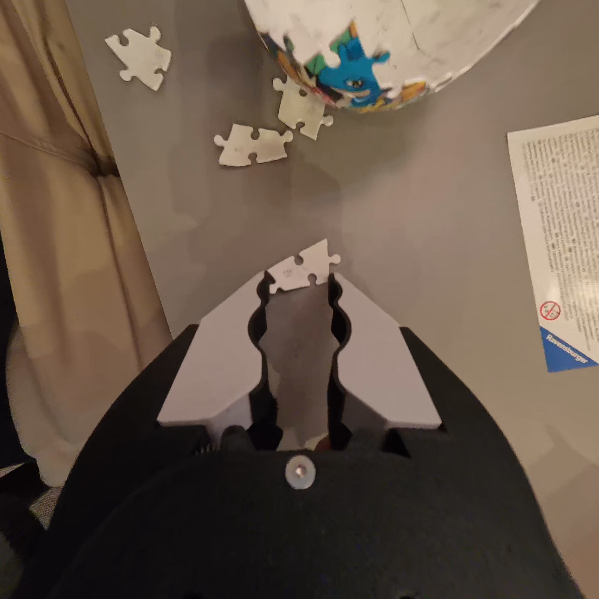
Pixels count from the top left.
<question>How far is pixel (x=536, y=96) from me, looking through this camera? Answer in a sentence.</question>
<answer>It's 154 mm away.</answer>
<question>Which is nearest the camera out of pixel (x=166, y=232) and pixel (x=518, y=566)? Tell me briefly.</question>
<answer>Pixel (x=518, y=566), I think.</answer>
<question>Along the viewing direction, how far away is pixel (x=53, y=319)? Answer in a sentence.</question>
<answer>It's roughly 165 mm from the lens.</answer>
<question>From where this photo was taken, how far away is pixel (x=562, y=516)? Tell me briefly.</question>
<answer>156 mm from the camera.</answer>
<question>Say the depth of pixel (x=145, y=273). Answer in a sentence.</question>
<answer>Pixel (x=145, y=273) sits about 191 mm away.</answer>
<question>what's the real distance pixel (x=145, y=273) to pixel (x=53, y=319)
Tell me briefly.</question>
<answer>Just about 61 mm.</answer>
